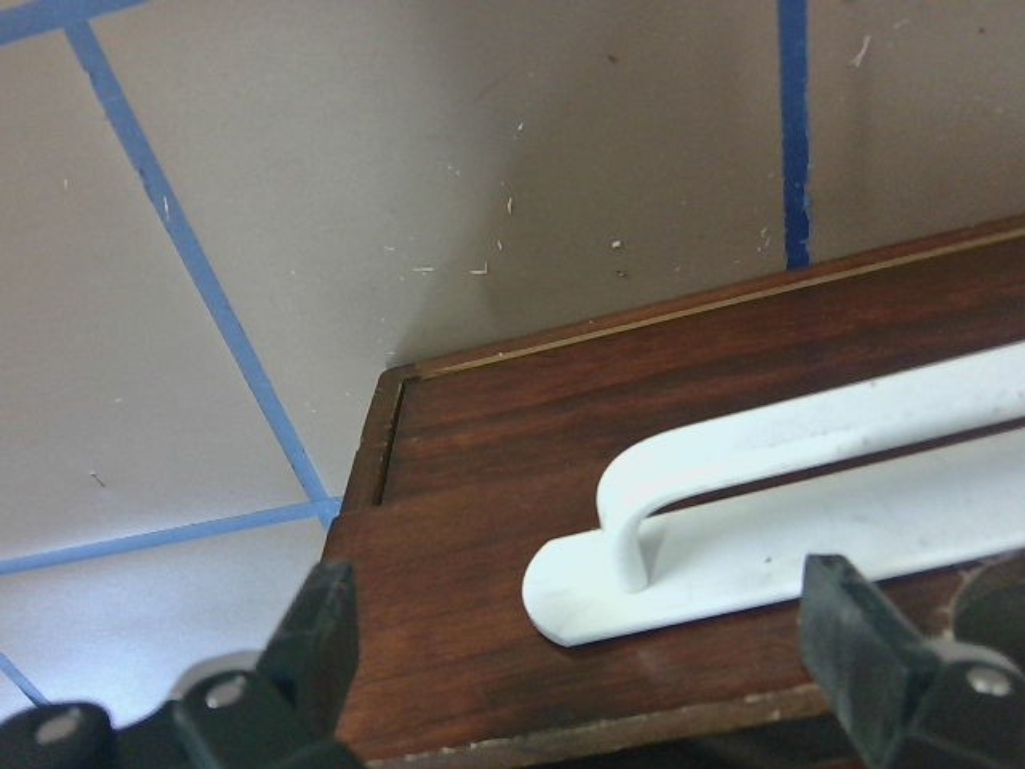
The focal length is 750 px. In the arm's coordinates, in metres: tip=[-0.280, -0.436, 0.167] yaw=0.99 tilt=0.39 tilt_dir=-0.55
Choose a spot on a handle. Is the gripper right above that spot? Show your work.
Handle: pixel (945, 399)
Going straight down, the gripper lands at: (554, 241)
Error right in the picture ~ 0.084 m
Error up in the picture ~ 0.022 m, ignoring height (the point only appears below the landing spot because of the viewpoint)
Picture right, in the arm's axes = (cos(yaw), sin(yaw)) = (cos(0.99), sin(0.99)) = (0.549, 0.836)
Picture up, in the arm's axes = (-sin(yaw), cos(yaw)) = (-0.836, 0.549)
Move = error right * picture right + error up * picture up = 0.084 * (0.549, 0.836) + 0.022 * (-0.836, 0.549) = (0.028, 0.082) m
Goal = tip + move = (-0.280, -0.436) + (0.028, 0.082) = (-0.252, -0.354) m
Length of the move = sqrt(0.028**2 + 0.082**2) = 0.087 m
Lined up (within 0.02 m)? 0.087 >= 0.02, so no
